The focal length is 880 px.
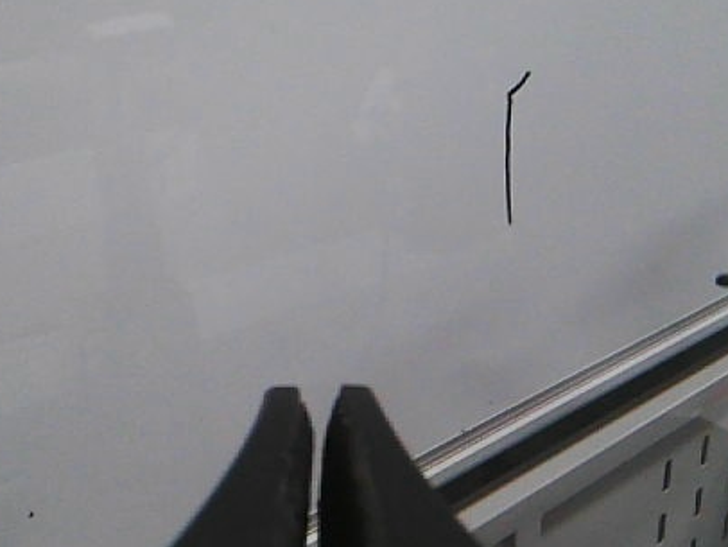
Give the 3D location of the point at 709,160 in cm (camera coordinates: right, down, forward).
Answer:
(18.9, -6.3, 49.5)

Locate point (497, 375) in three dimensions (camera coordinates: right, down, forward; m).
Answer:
(0.064, 0.049, 0.438)

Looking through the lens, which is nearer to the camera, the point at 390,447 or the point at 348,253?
the point at 390,447

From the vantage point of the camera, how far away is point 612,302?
47.9cm

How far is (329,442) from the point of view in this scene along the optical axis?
9.9 cm

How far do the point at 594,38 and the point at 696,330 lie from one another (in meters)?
0.205

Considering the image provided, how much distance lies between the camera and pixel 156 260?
30.2 centimetres

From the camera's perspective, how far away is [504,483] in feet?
1.579

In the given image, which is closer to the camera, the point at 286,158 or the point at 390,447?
the point at 390,447

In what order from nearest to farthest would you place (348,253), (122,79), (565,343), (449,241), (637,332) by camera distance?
(122,79), (348,253), (449,241), (565,343), (637,332)

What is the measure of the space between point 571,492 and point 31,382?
0.318 metres

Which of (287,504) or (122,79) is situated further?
(122,79)

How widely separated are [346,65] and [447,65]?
0.168 feet

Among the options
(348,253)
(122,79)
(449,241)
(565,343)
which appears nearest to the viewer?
(122,79)

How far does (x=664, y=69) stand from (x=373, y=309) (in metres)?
0.200

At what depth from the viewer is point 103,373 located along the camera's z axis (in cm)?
30.3

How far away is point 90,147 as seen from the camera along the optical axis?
27.4 centimetres

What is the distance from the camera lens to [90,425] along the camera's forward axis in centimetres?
30.7

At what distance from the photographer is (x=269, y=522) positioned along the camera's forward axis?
0.082m

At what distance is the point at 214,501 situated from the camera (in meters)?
0.085

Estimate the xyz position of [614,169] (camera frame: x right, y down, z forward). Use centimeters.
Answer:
(12.4, -5.2, 44.5)

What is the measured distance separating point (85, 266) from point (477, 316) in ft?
0.637
